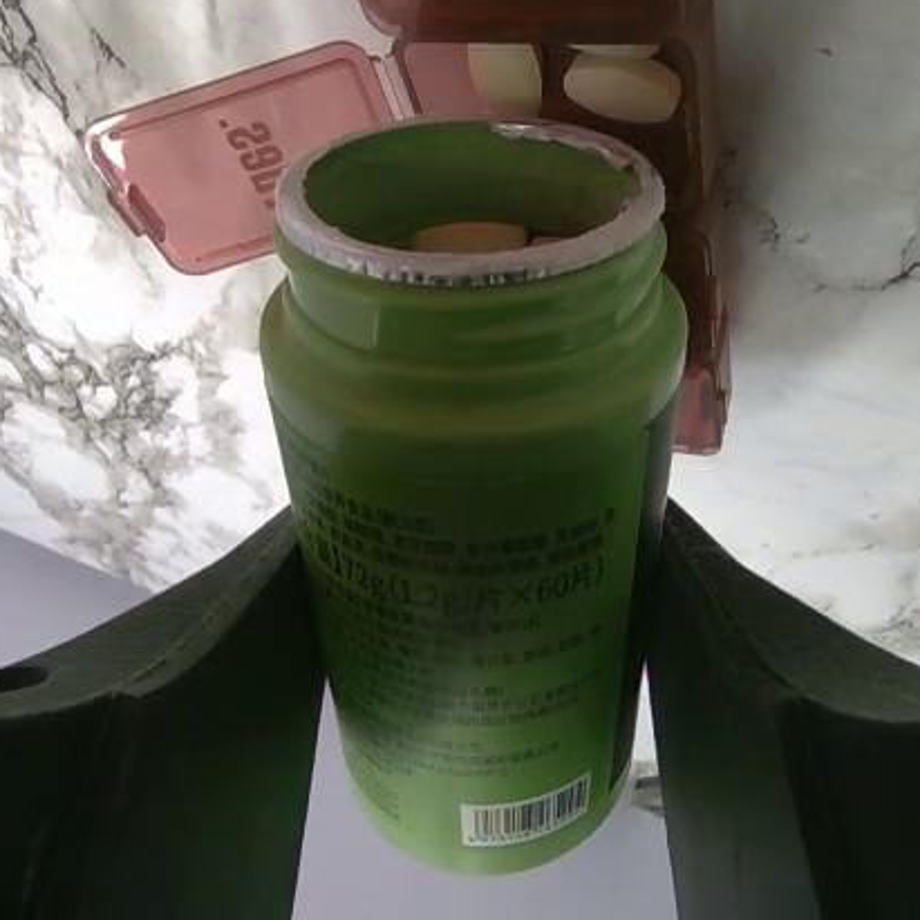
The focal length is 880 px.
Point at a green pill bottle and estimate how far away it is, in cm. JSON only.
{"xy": [475, 404], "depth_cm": 8.6}
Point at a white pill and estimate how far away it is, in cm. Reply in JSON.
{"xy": [641, 92], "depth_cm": 11.4}
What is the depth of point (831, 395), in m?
0.170
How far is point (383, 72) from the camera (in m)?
0.111
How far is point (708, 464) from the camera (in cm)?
20.8
